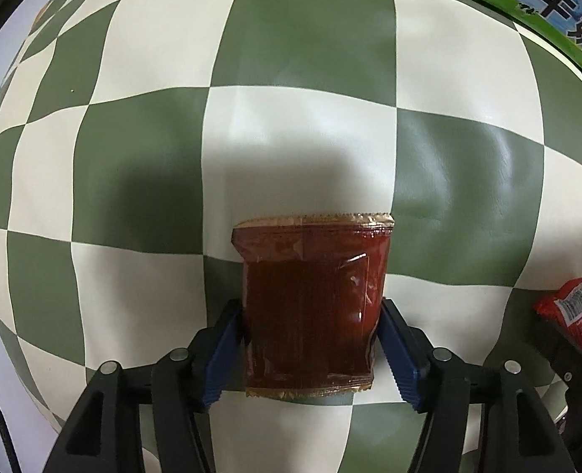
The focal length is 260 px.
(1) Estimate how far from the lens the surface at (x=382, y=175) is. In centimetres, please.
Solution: The camera is separated from the surface at (x=382, y=175) by 10.4 cm.
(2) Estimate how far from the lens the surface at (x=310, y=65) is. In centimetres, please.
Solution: The camera is separated from the surface at (x=310, y=65) by 9.8 cm.
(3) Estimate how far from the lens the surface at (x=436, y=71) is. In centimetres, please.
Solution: The camera is separated from the surface at (x=436, y=71) by 9.3 cm.
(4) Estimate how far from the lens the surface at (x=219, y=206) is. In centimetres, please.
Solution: The camera is separated from the surface at (x=219, y=206) by 11.0 cm.
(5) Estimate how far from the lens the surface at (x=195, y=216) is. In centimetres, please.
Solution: The camera is separated from the surface at (x=195, y=216) by 11.1 cm.
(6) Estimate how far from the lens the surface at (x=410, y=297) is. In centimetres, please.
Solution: The camera is separated from the surface at (x=410, y=297) by 11.2 cm.
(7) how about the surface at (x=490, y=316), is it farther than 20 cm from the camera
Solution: no
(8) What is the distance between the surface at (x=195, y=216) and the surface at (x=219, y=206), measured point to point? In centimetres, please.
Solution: distance from the surface at (x=195, y=216) to the surface at (x=219, y=206) is roughly 1.3 cm
